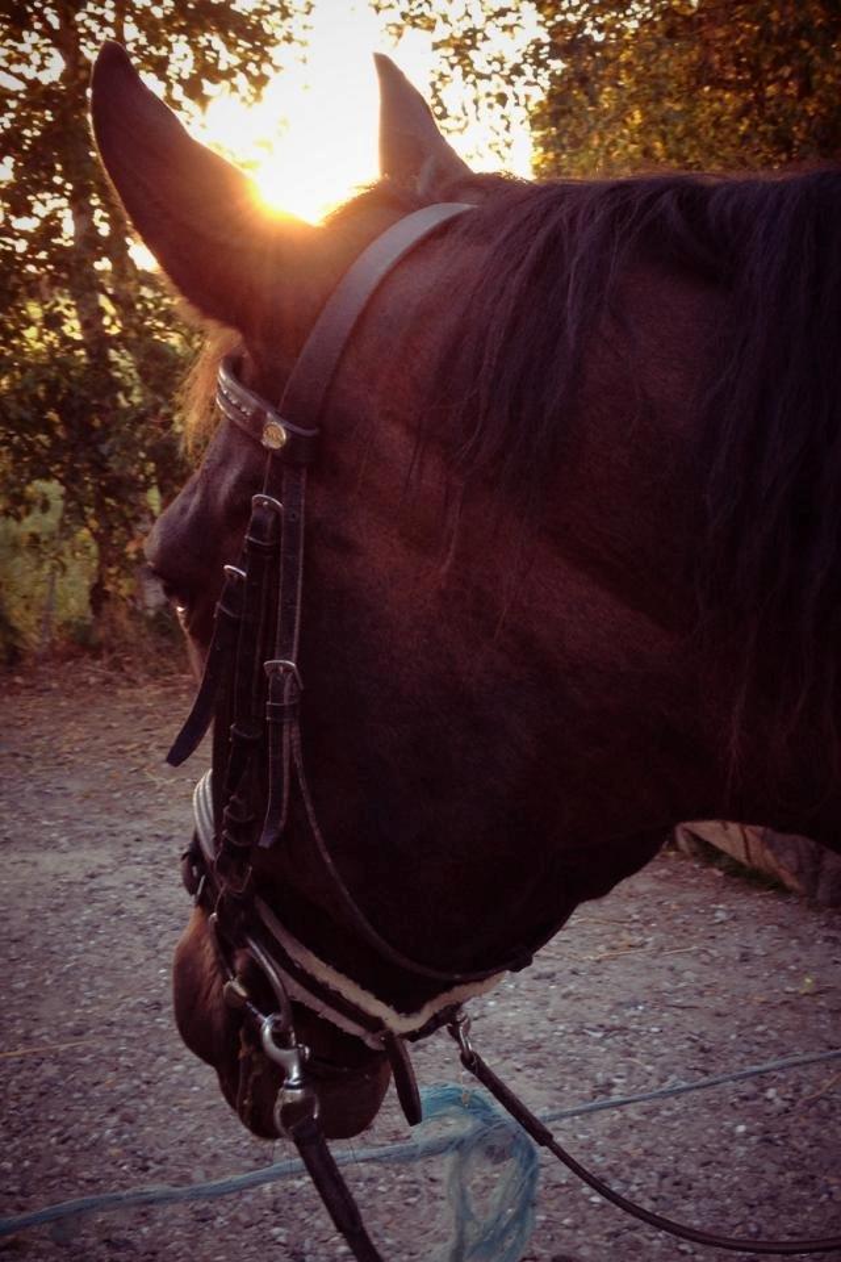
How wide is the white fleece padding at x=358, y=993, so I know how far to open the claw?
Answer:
roughly 3.3 centimeters
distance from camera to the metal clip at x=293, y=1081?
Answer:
roughly 106.4 centimeters
